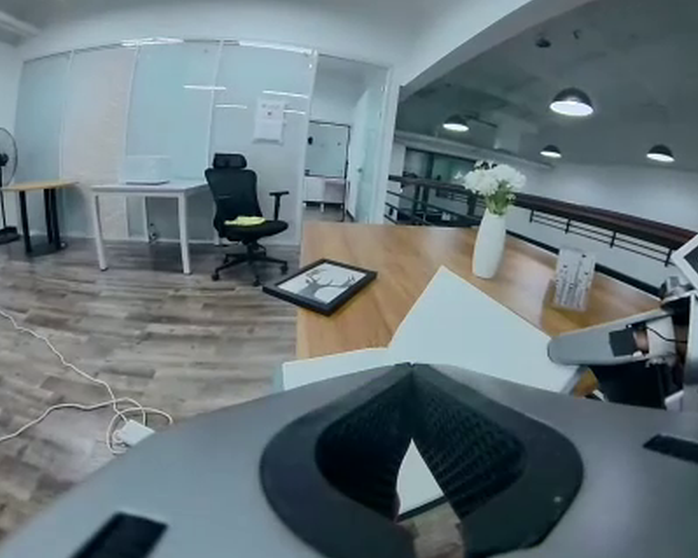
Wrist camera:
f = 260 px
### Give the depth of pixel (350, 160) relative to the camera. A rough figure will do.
4.1m

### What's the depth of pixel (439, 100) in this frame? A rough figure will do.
4.2m

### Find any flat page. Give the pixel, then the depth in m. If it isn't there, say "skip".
(345, 366), 0.3m

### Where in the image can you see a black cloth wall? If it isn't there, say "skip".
skip

